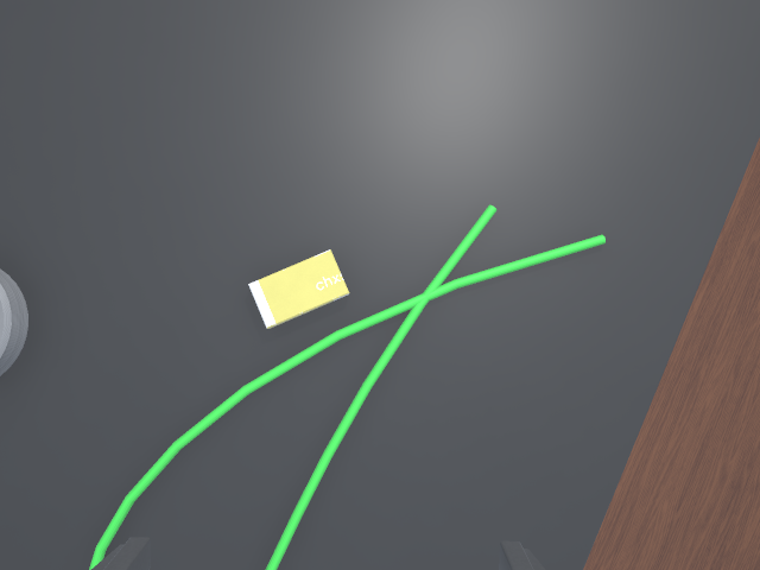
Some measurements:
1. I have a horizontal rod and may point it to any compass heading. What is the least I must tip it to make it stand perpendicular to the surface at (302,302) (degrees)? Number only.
90
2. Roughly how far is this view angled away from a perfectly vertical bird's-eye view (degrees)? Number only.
5
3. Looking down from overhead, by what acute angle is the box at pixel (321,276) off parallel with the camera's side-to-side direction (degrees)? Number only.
23
